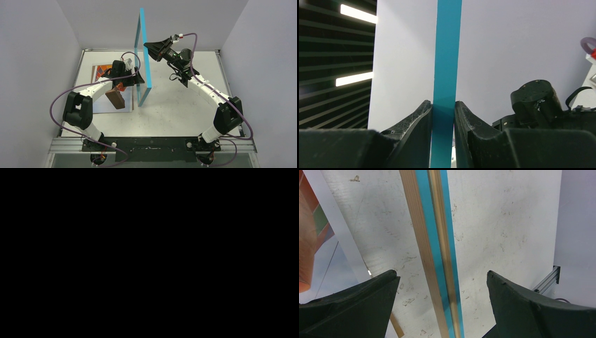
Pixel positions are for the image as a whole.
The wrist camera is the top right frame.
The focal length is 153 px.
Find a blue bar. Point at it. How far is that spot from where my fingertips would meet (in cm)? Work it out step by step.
Where the fingertips would meet: at (443, 102), depth ≈ 14.9 cm
Blue bar: at (447, 52), depth ≈ 12.4 cm
Ahead = object depth − fingertip depth = 12.4 − 14.9 = -2.5 cm
Right of the fingertips ≈ 0.4 cm
Down from the fingertips ≈ -4.4 cm
Distance = √(ahead² + right² + down²) = √((-2.5)² + 0.4² + (-4.4)²) = 5.1 cm
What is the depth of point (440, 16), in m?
0.119
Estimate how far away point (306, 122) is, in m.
2.212
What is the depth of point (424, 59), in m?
0.722
